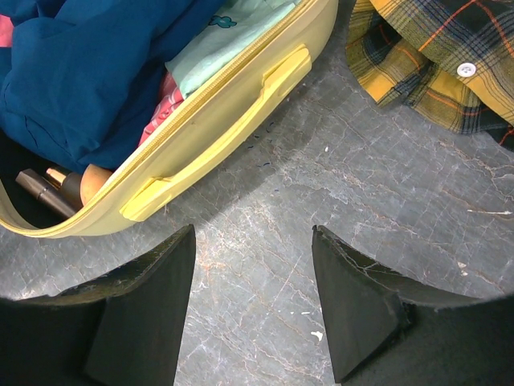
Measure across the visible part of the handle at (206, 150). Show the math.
True size: about 21.2 cm
Opposite edges: (132, 219), (310, 56)
Apparent size = sqrt((310 - 132)^2 + (219 - 56)^2) = 241 px
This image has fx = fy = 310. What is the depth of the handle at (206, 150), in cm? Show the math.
Depth = focal length * true size / apparent size = 310 * 21.2 / 241 = 27.3 cm
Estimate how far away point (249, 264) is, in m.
0.328
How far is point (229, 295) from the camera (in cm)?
32.8
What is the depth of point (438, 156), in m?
0.296
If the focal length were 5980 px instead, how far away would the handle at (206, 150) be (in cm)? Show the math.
Depth = focal length * true size / apparent size = 5980 * 21.2 / 241 = 526.0 cm
